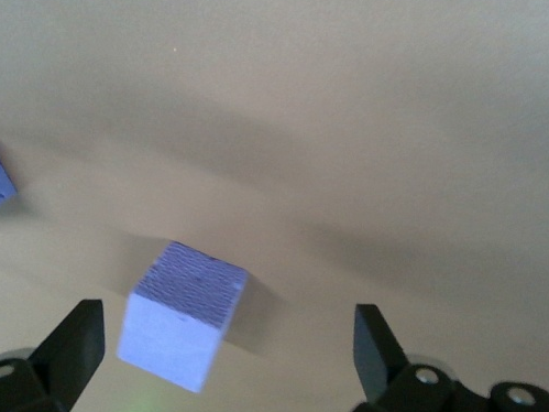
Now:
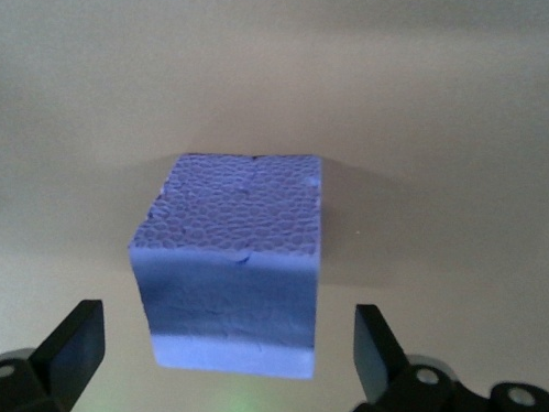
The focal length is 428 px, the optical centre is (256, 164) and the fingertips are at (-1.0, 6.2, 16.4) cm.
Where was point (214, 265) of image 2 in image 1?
[170, 316]
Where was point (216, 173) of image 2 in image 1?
[188, 262]
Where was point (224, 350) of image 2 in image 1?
[157, 362]
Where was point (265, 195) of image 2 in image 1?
[209, 286]
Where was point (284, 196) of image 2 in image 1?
[218, 290]
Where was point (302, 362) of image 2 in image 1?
[196, 382]
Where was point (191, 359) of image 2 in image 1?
[137, 361]
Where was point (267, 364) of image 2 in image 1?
[178, 377]
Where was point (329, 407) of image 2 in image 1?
out of view
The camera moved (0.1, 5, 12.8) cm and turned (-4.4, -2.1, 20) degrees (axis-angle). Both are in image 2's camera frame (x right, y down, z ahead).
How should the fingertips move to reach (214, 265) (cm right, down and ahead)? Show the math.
In image 1: (170, 316)
Lens distortion: small
Without the rotation = (170, 316) rotated by (4.4, 2.1, -20) degrees = (238, 297)
Shift in y = 297 - 265 = 32 px
Pixels from centre = 297 - 164 = 133 px
Depth = (focal length × move down - pixels from centre × move ahead) / shift = (428 × 5 - 133 × 12.8) / 32 = (2140 - 1702.4) / 32 = 437.6 / 32 = 13.7 cm
Right of the camera = (x - centre x) × depth / focal length = (214 - 256) × 13.7 / 428 = -1.3 cm
Down from the camera = (y - centre y) × depth / focal length = (265 - 164) × 13.7 / 428 = 3.2 cm
From the fingertips = (right, down, depth) - fingertips = (-1.3, 3.2, 13.7) - (-1.0, 6.2, 16.4) = (-0.3, -3.0, -2.7) cm
Between the fingers? no
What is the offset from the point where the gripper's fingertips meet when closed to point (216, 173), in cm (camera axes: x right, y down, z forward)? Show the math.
In image 1: (188, 262)
Lens distortion: small
Without the rotation = (188, 262) rotated by (4.4, 2.1, -20) degrees = (236, 242)
Shift in y = 242 - 173 = 69 px
Pixels from centre = 242 - 164 = 78 px
Depth = (focal length × move down - pixels from centre × move ahead) / shift = (428 × 5 - 78 × 12.8) / 69 = (2140 - 998.4) / 69 = 1141.6 / 69 = 16.5 cm
Right of the camera = (x - centre x) × depth / focal length = (216 - 256) × 16.5 / 428 = -1.5 cm
Down from the camera = (y - centre y) × depth / focal length = (173 - 164) × 16.5 / 428 = 0.3 cm
From the fingertips = (right, down, depth) - fingertips = (-1.5, 0.3, 16.5) - (-1.0, 6.2, 16.4) = (-0.5, -5.9, 0.1) cm
Between the fingers? no
